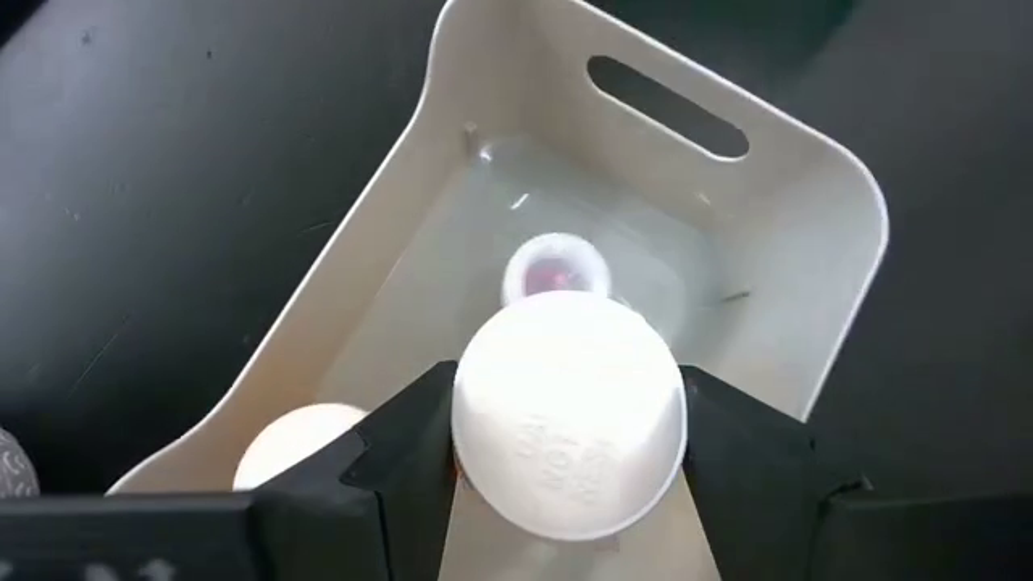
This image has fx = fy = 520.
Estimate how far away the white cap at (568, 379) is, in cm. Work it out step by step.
Physical size ≈ 4.4 cm
Edges: (568, 292), (568, 539)
Apparent size = 539 − 292 = 247 px
Distance = focal length × physical size / apparent size = 520 × 4.4 / 247 = 9.3 cm
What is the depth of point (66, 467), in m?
0.194
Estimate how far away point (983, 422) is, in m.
0.214
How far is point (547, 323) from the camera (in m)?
0.100
